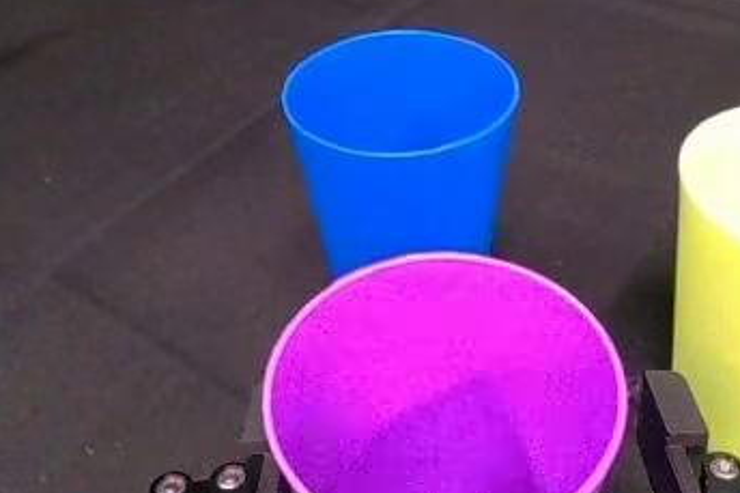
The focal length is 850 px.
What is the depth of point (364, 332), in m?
0.174
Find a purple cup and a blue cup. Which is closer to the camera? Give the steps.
Purple cup: at (446, 388), depth ~ 18.3 cm
Blue cup: at (399, 113), depth ~ 26.8 cm
Compare the depths: 18.3 < 26.8
Closer: purple cup
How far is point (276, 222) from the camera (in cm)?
31.1
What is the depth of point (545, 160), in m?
0.336
